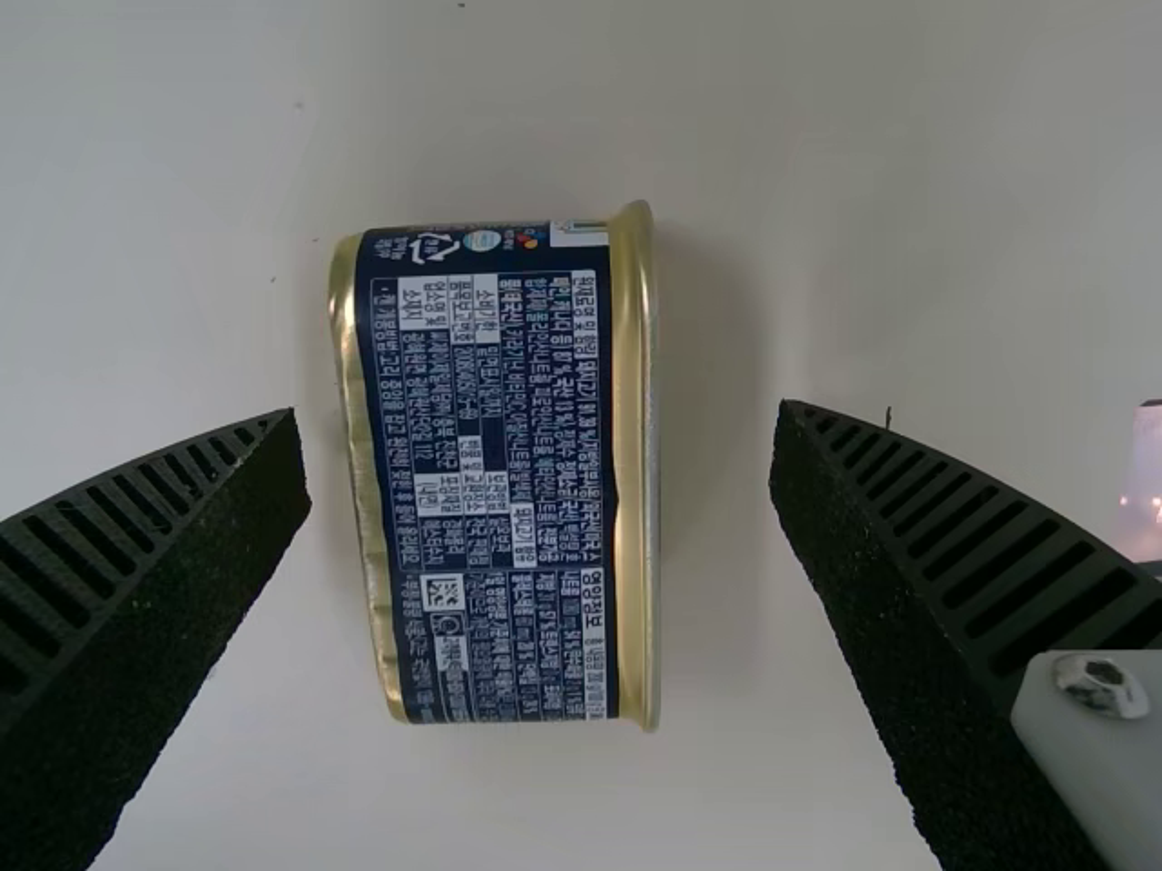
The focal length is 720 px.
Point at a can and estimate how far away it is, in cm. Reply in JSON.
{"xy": [498, 343], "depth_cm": 11.2}
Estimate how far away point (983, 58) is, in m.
0.158
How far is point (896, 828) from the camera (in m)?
0.218
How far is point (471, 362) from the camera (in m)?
0.112
